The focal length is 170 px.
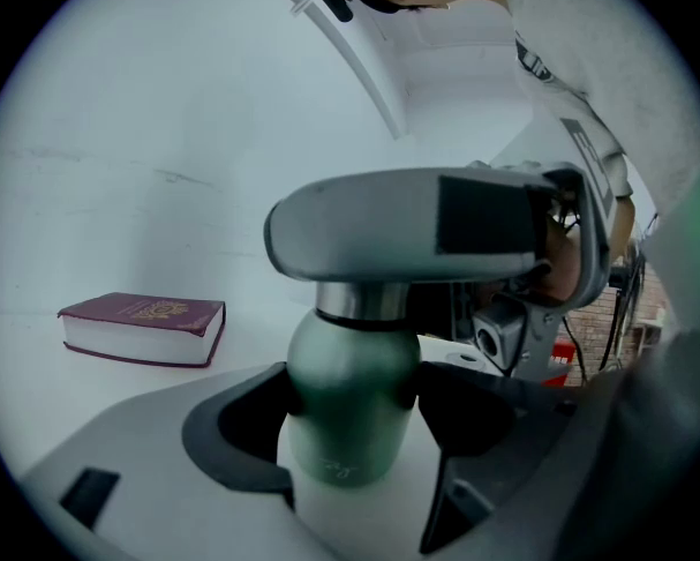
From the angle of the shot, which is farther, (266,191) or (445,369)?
(266,191)

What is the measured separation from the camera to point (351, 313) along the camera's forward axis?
0.087 metres

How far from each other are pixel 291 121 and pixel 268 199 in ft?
1.014

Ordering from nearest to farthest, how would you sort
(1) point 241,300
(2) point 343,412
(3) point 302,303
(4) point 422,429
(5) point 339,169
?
(2) point 343,412 < (4) point 422,429 < (1) point 241,300 < (3) point 302,303 < (5) point 339,169

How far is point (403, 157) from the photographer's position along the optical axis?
54.96 inches

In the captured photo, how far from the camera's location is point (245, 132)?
348 millimetres

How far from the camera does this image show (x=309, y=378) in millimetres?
84

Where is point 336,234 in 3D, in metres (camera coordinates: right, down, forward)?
(-0.003, -0.010, 0.038)

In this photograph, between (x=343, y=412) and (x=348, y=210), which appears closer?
(x=348, y=210)

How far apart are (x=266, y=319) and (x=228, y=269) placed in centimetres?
16.6

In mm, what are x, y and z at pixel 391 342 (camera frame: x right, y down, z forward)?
(21, 32, 85)

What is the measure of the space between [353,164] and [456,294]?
936 mm

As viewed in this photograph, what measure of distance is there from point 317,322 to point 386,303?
1.52 inches

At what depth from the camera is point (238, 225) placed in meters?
0.396

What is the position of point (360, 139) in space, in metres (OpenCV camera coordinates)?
(0.054, -0.817, 0.839)

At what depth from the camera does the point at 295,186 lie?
535mm

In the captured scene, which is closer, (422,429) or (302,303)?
(422,429)

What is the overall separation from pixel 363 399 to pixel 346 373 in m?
0.018

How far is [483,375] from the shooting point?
68mm

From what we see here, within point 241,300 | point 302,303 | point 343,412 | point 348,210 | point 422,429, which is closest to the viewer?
point 348,210

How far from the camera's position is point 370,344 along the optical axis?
0.082 metres

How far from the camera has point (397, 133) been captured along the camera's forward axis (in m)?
1.268

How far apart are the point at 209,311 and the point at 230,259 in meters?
0.226
